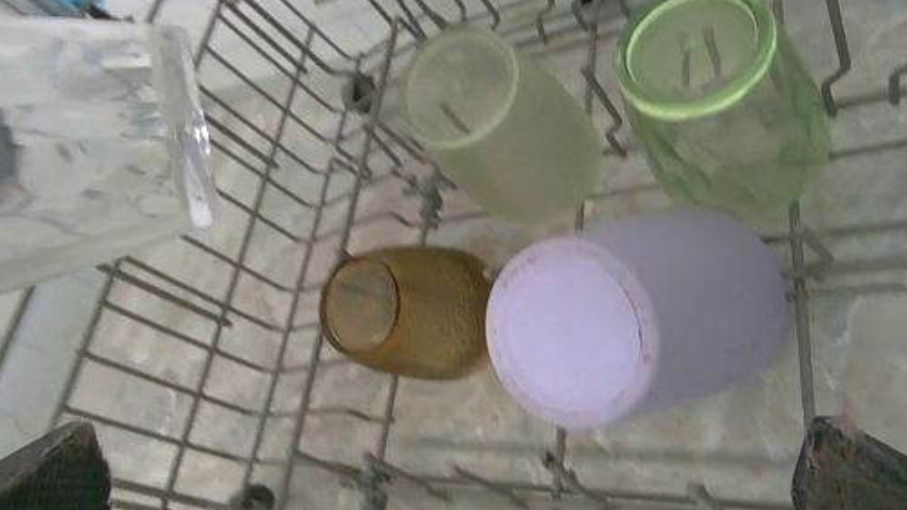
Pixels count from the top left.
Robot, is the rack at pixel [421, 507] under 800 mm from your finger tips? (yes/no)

Yes.

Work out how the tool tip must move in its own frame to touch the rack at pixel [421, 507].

12 mm left, 257 mm down, 212 mm forward.

